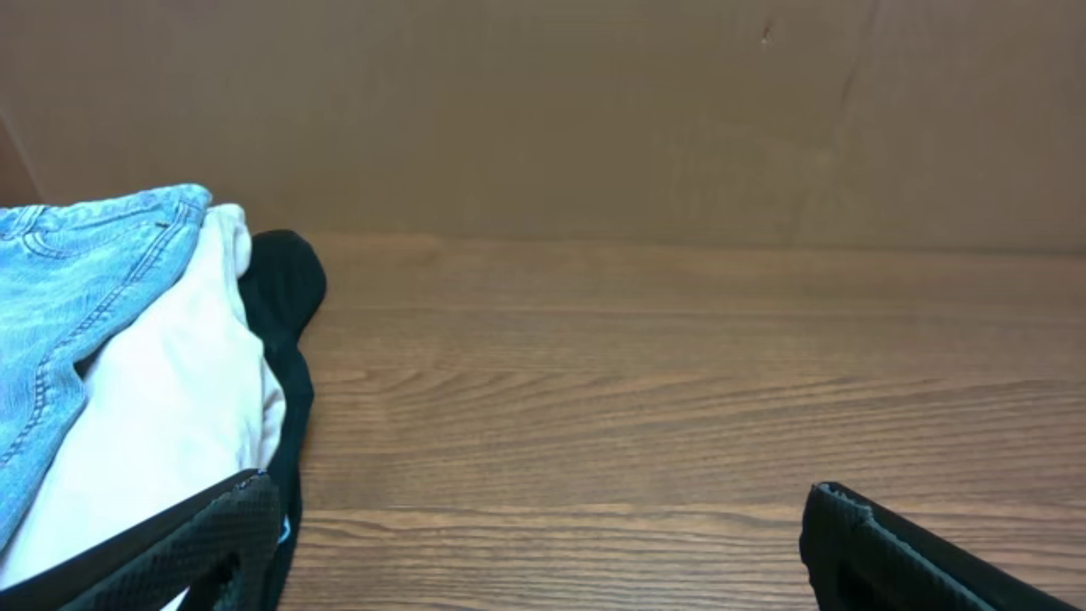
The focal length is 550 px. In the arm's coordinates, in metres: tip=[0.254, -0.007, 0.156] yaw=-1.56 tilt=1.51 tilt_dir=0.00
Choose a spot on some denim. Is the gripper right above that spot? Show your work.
Denim: pixel (95, 255)
Going straight down, the gripper lands: below the picture
Gap right in the picture ≈ -0.301 m
Gap up in the picture ≈ 0.277 m
Picture right, in the arm's axes = (cos(yaw), sin(yaw)) = (cos(-1.56), sin(-1.56)) = (0.011, -1.000)
Picture up, in the arm's axes = (-sin(yaw), cos(yaw)) = (1.000, 0.011)
Move = gap right × picture right + gap up × picture up = -0.301 × (0.011, -1.000) + 0.277 × (1.000, 0.011) = (0.274, 0.304) m
Target = tip + move = (0.254, -0.007) + (0.274, 0.304) = (0.528, 0.297) m
Length of the move = √(0.274² + 0.304²) = 0.409 m
Lined up (within 0.02 m)? 0.409 ≥ 0.02, so no
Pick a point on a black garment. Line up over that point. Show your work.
Black garment: pixel (284, 282)
Going straight down, the gripper lands: below the picture
Gap right in the picture ≈ -0.204 m
Gap up in the picture ≈ 0.338 m
Picture right, in the arm's axes = (cos(yaw), sin(yaw)) = (cos(-1.56), sin(-1.56)) = (0.011, -1.000)
Picture up, in the arm's axes = (-sin(yaw), cos(yaw)) = (1.000, 0.011)
Move = gap right × picture right + gap up × picture up = -0.204 × (0.011, -1.000) + 0.338 × (1.000, 0.011) = (0.336, 0.208) m
Target = tip + move = (0.254, -0.007) + (0.336, 0.208) = (0.590, 0.201) m
Length of the move = √(0.336² + 0.208²) = 0.395 m
Lined up to begin with (within 0.02 m)? 0.395 ≥ 0.02, so no
